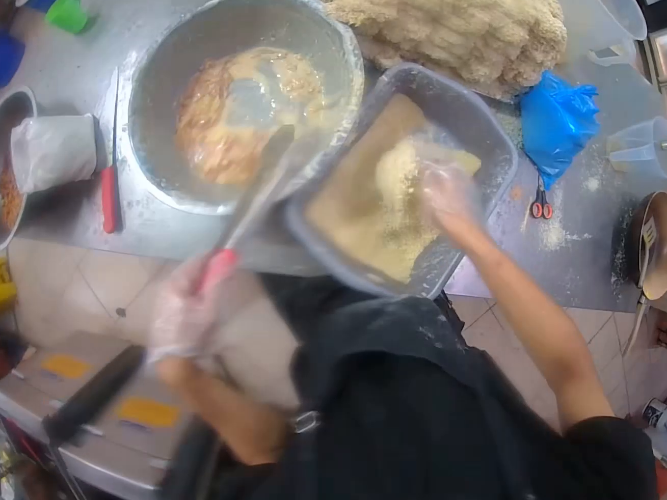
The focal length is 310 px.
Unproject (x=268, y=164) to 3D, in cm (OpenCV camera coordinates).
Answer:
(-8.6, -11.3, 39.7)

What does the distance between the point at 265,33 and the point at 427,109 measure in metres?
0.33

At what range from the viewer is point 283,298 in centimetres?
60.5

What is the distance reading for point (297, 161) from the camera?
0.37 meters

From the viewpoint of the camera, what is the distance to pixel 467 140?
1.657ft

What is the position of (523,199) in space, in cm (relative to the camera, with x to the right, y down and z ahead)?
(38.4, -11.2, 55.3)

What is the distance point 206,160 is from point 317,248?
0.26 meters

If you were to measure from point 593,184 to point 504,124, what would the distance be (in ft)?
0.96

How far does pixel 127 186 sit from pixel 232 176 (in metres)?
0.21

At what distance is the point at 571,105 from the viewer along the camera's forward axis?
38.4cm

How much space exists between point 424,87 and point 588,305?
63.4cm

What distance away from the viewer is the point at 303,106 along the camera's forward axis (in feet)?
1.68

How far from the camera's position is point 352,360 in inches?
10.86

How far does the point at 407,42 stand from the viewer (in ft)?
1.29

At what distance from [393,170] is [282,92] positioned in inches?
10.43

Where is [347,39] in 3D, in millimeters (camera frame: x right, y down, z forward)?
(12, -306, 380)

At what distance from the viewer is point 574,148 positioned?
0.46 metres

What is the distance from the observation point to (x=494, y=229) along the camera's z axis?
557 millimetres
